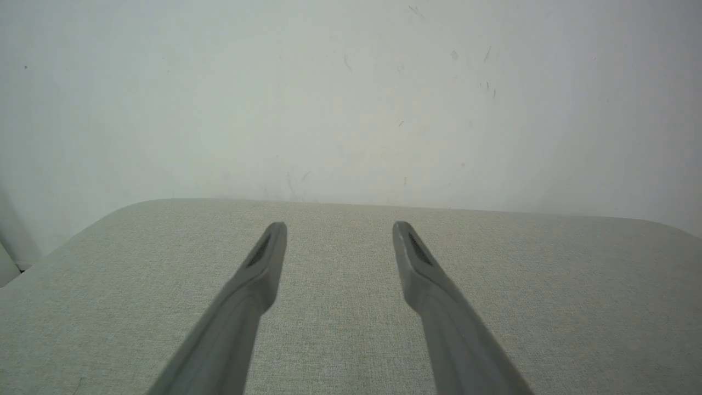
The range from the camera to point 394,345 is 21.4 cm.
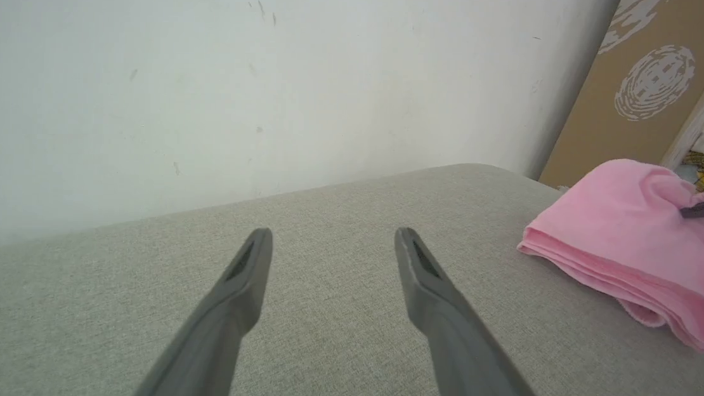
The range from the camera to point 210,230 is 29.9 cm.
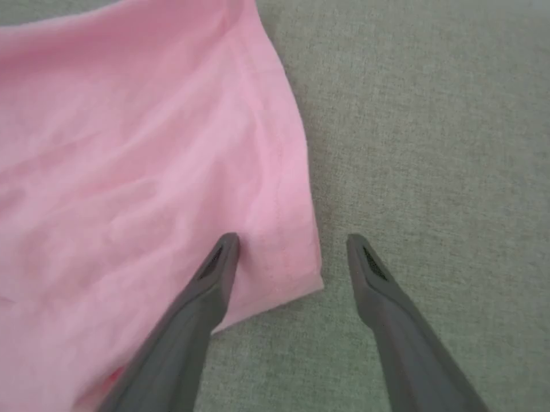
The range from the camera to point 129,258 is 11.2 cm.
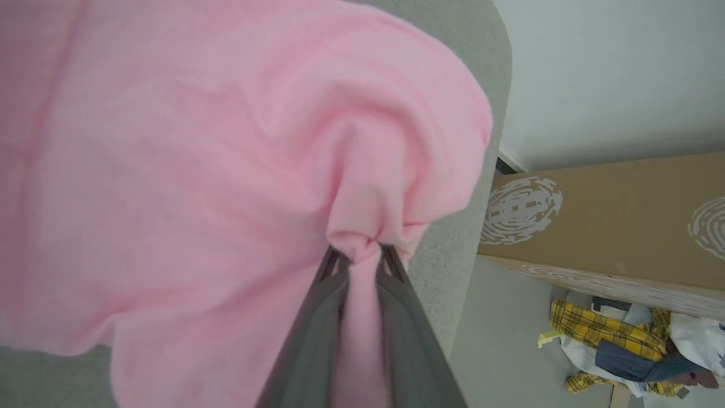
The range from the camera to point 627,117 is 51.4 cm.
